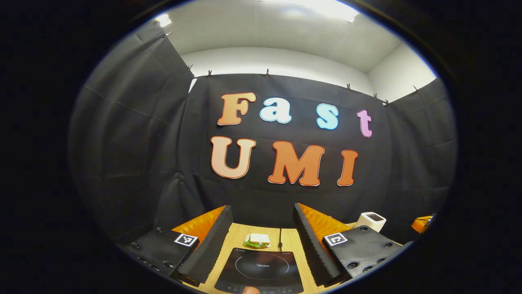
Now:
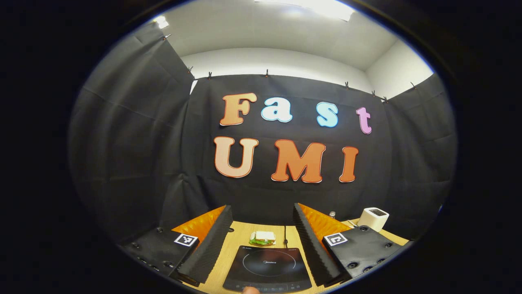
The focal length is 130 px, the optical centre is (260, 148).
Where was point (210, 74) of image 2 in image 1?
[210, 72]
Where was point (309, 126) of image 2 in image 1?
[309, 128]
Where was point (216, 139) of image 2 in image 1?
[213, 139]
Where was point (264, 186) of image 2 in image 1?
[261, 188]
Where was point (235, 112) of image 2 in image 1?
[233, 112]
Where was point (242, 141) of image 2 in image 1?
[239, 141]
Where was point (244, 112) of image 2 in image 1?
[243, 112]
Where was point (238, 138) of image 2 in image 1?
[235, 138]
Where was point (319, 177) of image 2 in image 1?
[316, 180]
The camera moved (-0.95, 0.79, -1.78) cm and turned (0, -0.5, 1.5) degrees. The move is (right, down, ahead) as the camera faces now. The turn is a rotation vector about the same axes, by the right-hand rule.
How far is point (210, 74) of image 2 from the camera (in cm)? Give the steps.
Same point in image 1: (210, 72)
Lens distortion: too large to triangulate
Depth ≈ 100.9 cm
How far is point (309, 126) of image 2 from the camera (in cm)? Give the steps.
Same point in image 1: (309, 128)
Lens distortion: small
With the camera's turn undone = (309, 128) rotated by (0, 0.5, -1.5) degrees = (310, 127)
Disparity in x = 310 - 309 = 1 px, too small to triangulate
Depth ≈ 81.9 cm
